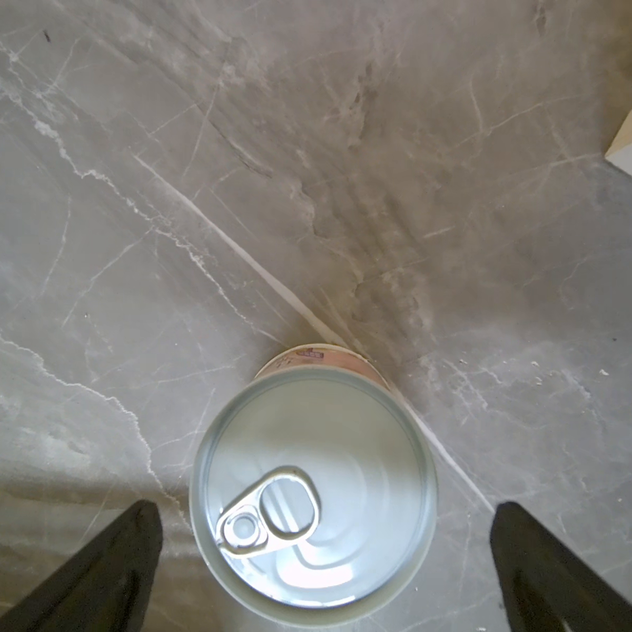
Question: gap between jaw tips and the short white-lidded can at (x=314, y=485)? Reply in plain English.
Answer: Something like 1.6cm.

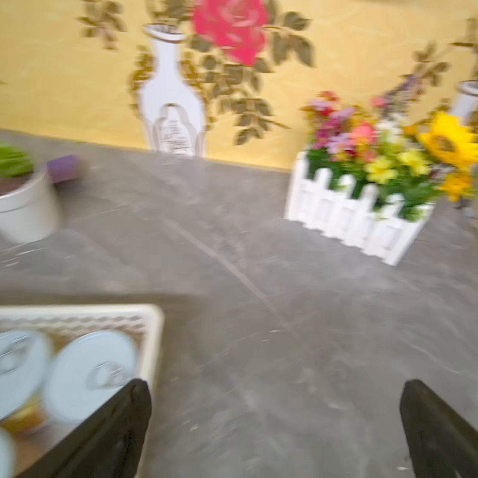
Question: gap between jaw tips and the short white-lidded can at (x=94, y=365)? Reply in plain English.
Answer: Something like 22.9cm.

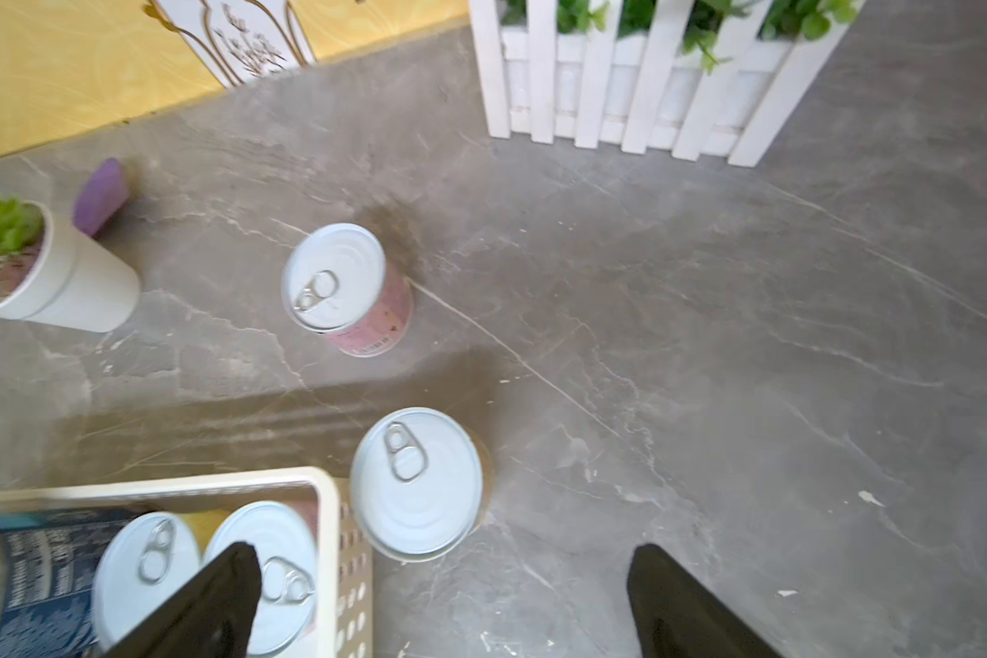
Question: gap between jaw tips and the short white-lidded can at (x=422, y=464)? Reply in plain English.
Answer: Something like 13.0cm.

